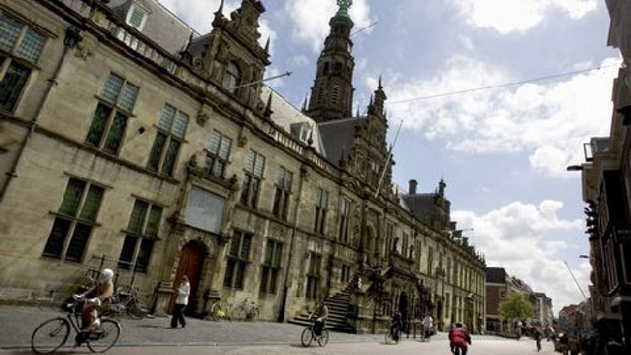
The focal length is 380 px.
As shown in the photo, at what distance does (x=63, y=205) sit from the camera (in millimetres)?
12781

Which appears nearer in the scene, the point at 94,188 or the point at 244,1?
the point at 94,188

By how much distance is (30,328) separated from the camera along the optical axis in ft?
28.2

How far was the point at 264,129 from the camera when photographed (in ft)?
69.9

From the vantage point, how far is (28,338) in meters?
7.67

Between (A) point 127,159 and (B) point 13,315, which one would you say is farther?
(A) point 127,159

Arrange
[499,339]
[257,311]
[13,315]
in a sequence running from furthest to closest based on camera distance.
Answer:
[499,339] → [257,311] → [13,315]

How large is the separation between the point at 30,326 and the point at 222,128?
38.3ft

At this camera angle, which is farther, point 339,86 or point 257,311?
point 339,86

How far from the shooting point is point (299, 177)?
2356 cm

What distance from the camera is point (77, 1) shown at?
44.7ft

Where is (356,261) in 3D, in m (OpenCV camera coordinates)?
(3.00, 6.20, 28.28)

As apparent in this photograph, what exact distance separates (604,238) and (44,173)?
2530cm

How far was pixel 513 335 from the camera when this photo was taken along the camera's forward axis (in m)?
55.5

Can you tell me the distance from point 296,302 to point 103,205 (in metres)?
12.5

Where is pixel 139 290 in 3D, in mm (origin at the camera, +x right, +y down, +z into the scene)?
(-6726, 4320, 14719)

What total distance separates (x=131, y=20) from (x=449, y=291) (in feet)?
141

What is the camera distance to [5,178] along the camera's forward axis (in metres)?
11.4

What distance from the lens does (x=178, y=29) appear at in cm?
2130

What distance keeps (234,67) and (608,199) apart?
19014 mm

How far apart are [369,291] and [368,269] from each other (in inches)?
198

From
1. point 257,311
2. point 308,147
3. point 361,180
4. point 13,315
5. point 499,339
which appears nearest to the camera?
point 13,315

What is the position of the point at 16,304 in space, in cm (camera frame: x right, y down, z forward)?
(-882, 375, 1134)
